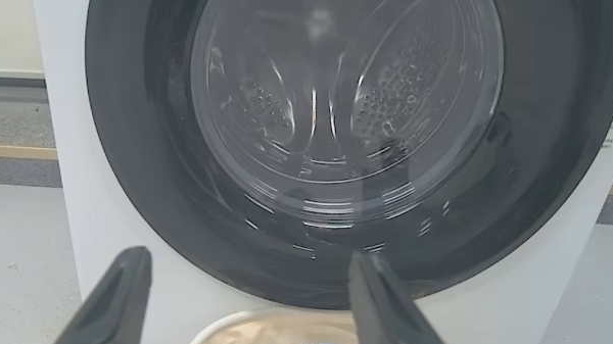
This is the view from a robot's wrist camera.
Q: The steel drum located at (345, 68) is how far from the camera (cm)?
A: It's roughly 51.4 cm from the lens.
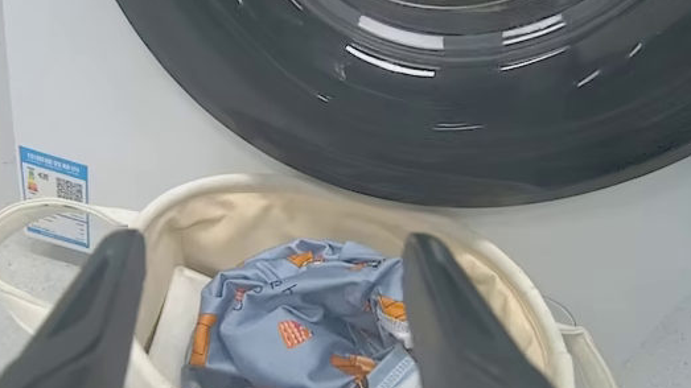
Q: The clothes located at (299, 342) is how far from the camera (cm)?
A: It's roughly 43.8 cm from the lens.
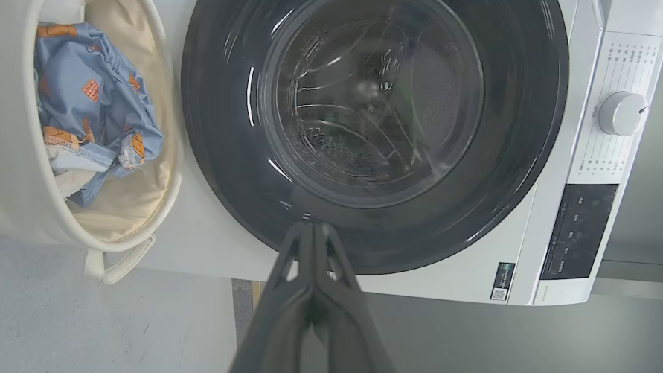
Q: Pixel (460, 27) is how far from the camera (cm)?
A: It's roughly 46.2 cm from the lens.
